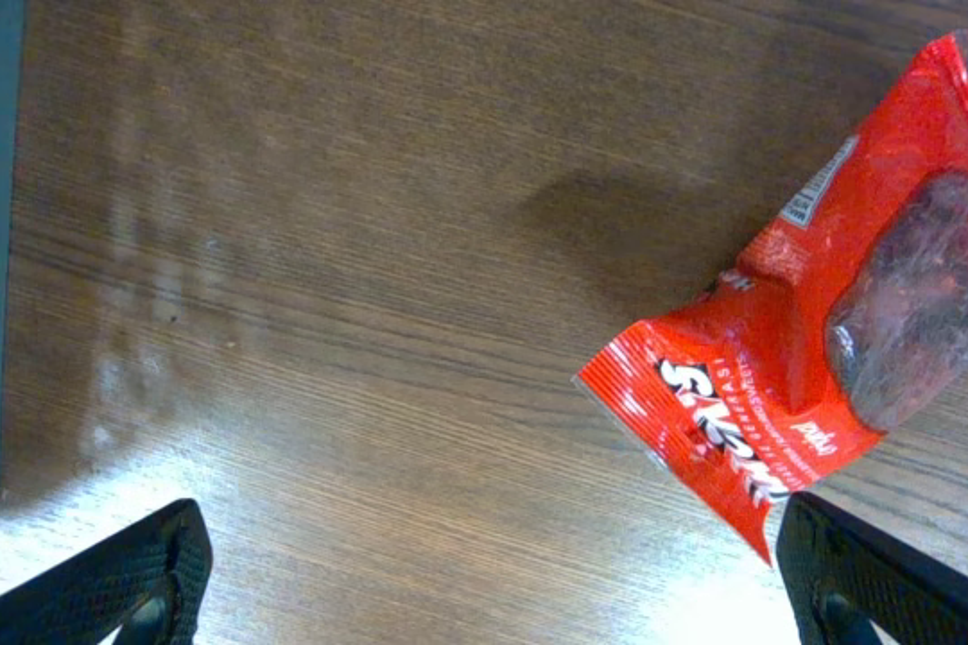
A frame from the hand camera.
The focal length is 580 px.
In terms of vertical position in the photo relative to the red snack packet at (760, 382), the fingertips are further down.
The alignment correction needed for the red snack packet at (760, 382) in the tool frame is 8.3 cm right and 2.4 cm down.
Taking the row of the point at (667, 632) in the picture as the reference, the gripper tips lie above it.
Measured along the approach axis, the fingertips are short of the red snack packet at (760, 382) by 8.5 cm.
